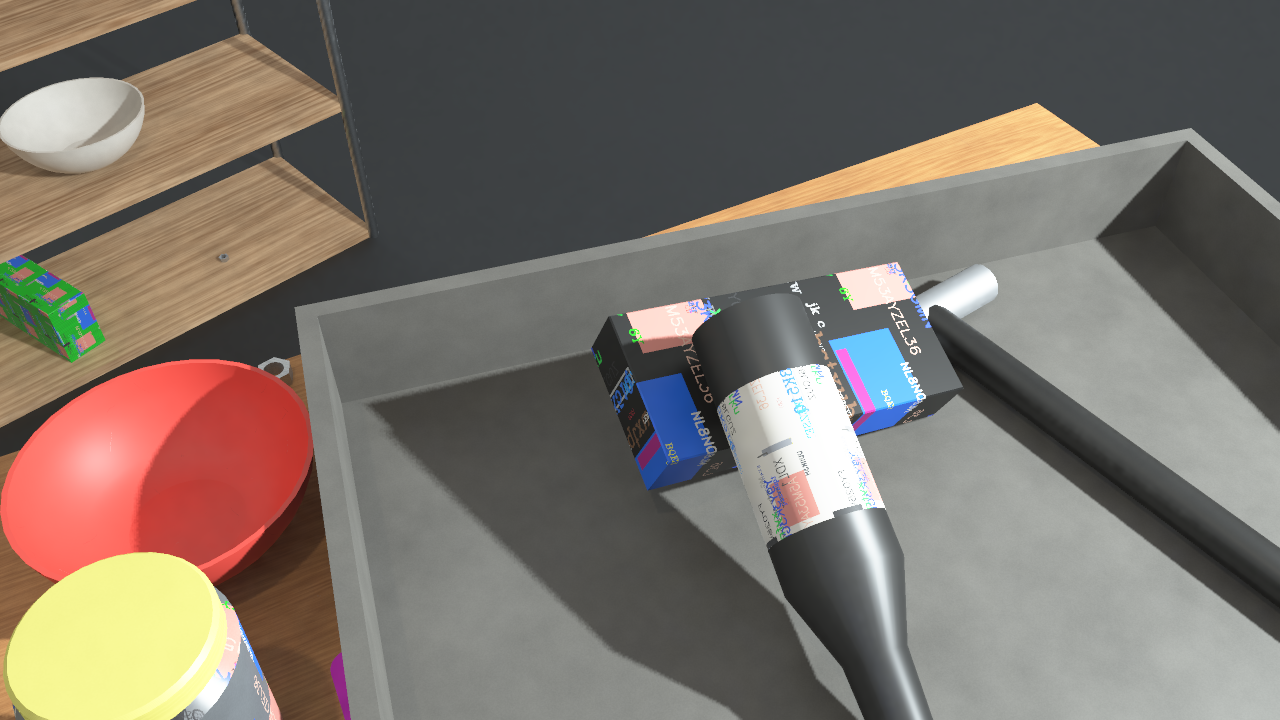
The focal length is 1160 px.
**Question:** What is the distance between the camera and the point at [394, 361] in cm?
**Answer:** 70.1 centimeters

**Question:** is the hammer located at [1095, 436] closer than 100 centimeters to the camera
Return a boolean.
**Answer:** true

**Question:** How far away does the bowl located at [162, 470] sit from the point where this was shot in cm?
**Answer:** 66.9 centimeters

